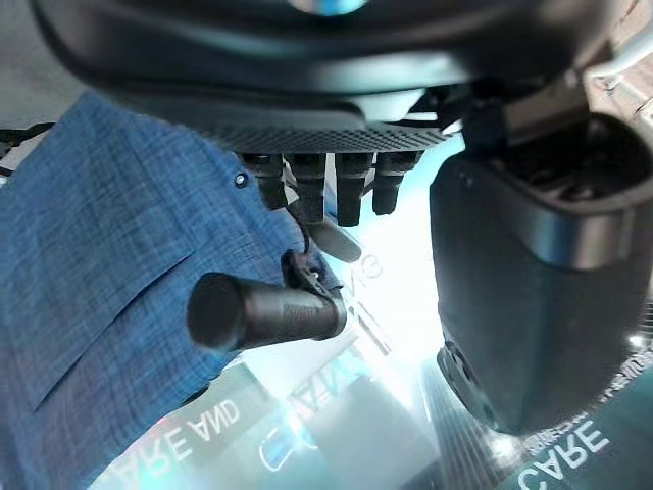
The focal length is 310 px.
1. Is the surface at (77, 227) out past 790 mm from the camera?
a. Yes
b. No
b
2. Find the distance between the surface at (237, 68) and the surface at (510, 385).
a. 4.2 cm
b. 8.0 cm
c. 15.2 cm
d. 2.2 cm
b
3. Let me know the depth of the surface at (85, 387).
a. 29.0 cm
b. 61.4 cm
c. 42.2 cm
a
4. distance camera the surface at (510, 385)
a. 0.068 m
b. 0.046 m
a
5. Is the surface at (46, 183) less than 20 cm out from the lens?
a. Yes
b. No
b
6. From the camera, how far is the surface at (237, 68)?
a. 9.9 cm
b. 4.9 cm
b
